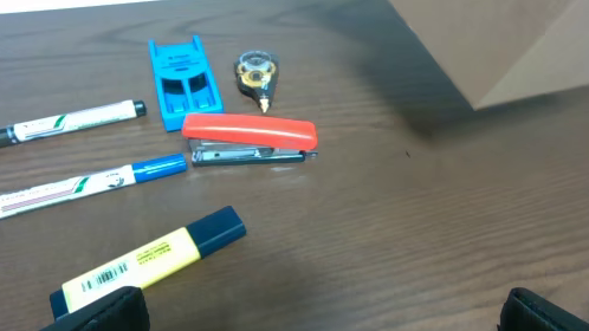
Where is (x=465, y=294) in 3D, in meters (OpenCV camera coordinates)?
(0.109, 0.083, 0.235)

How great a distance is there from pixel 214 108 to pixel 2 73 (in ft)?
0.800

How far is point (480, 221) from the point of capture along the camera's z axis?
0.909 feet

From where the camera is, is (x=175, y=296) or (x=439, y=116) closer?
(x=175, y=296)

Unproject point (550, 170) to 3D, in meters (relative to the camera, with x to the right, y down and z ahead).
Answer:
(0.221, 0.005, 0.315)

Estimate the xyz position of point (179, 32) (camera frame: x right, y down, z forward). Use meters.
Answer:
(-0.140, -0.163, 0.484)

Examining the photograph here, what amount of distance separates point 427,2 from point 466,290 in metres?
0.197

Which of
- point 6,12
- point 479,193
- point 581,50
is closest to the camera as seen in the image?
point 581,50

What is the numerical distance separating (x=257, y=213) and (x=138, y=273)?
87 millimetres

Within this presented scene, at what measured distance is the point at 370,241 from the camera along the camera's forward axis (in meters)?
0.265

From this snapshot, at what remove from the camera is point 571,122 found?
14.35 inches

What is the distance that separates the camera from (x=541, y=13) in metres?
0.195

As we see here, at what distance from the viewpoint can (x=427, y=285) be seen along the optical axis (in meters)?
0.241

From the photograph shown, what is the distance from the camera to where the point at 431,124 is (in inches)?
14.16

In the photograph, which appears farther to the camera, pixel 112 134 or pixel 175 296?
pixel 112 134

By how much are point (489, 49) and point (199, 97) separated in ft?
0.796

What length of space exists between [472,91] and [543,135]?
0.529ft

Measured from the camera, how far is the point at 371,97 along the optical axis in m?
0.389

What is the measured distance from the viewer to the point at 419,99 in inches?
15.29

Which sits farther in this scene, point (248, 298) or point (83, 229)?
point (83, 229)

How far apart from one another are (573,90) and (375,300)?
1.157 feet

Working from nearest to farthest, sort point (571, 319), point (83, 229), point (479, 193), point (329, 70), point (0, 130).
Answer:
point (571, 319) < point (83, 229) < point (479, 193) < point (0, 130) < point (329, 70)

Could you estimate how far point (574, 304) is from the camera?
22.9 centimetres
